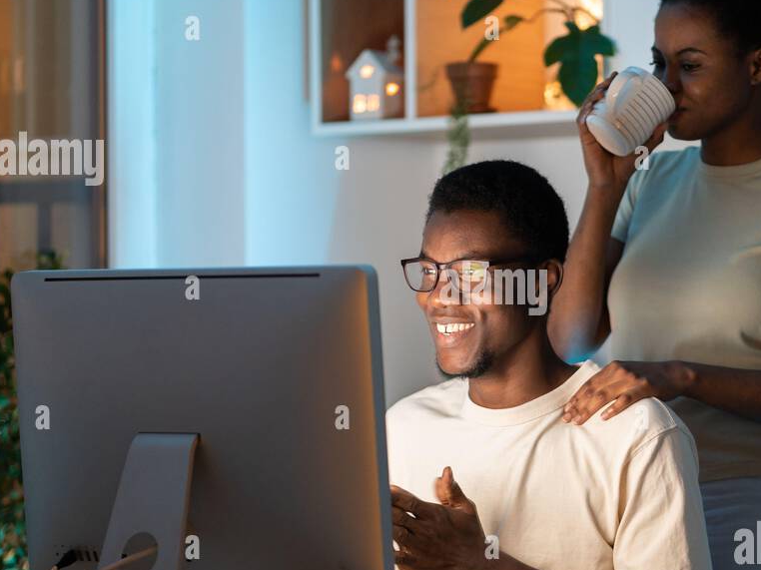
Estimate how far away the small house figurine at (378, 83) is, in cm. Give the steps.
Edge pixels: (393, 35), (393, 118)
Physical span ≈ 17.7 cm
Apparent span = 118 - 35 = 83 px
Focal length ≈ 1640 px
Distance = focal length * physical span / apparent span = 1640 * 17.7 / 83 = 349.7 cm
